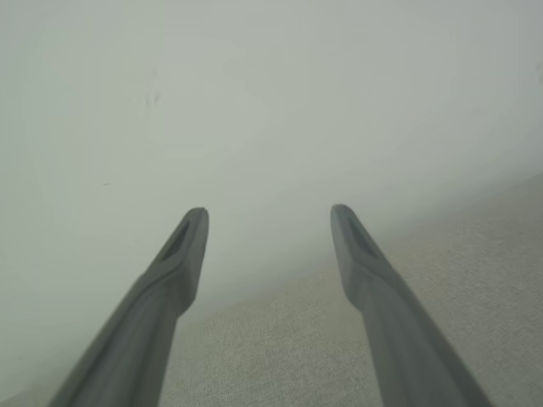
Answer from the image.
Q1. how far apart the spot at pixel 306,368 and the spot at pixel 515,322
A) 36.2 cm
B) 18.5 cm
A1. B) 18.5 cm

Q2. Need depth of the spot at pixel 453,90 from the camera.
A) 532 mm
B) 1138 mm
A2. A) 532 mm

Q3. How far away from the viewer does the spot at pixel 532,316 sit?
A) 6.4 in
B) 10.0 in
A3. B) 10.0 in

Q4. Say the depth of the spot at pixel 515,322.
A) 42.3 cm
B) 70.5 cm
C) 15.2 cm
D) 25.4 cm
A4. D) 25.4 cm

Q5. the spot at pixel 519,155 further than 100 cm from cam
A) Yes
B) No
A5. B) No

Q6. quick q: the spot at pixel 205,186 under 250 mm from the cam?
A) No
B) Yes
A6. A) No

